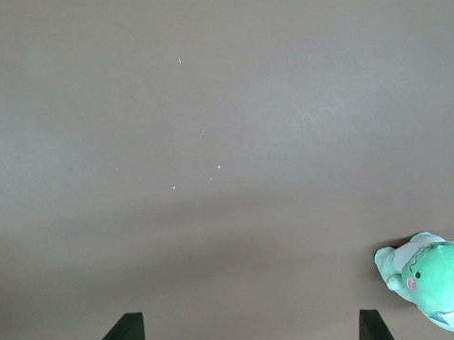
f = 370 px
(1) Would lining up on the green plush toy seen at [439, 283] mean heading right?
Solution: yep
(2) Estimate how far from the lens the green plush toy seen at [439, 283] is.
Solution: 17 inches
